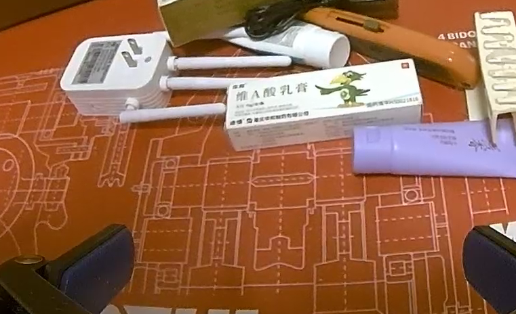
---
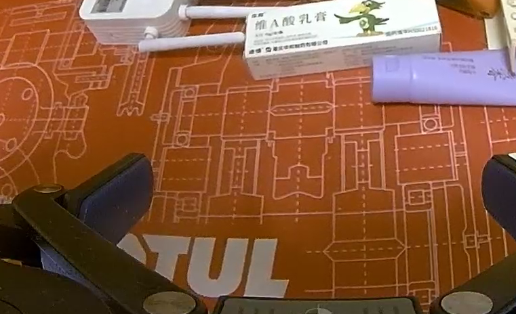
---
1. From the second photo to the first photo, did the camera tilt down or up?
Up.
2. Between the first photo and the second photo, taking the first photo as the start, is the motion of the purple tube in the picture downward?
No.
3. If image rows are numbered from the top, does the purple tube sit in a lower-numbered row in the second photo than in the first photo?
Yes.
